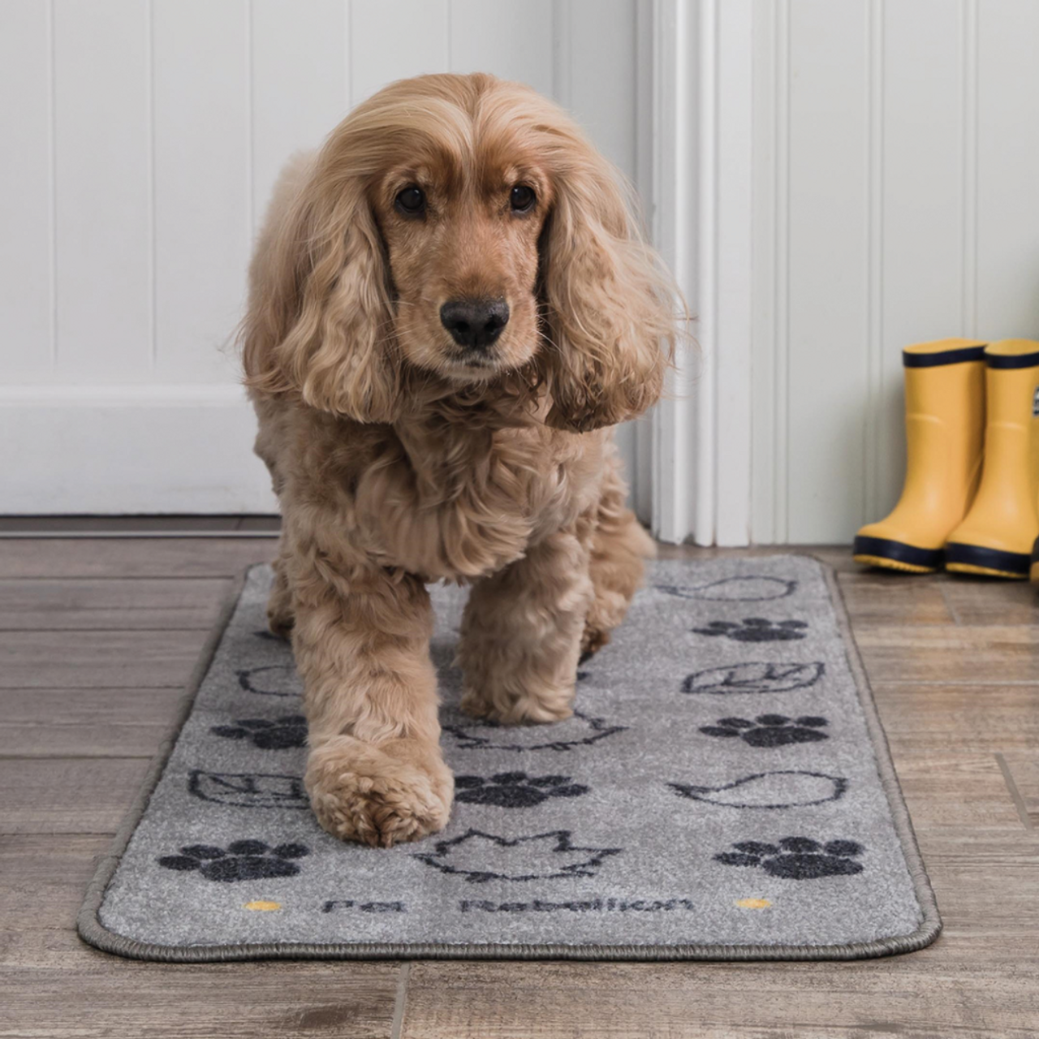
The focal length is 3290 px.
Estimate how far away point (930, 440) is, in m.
2.389
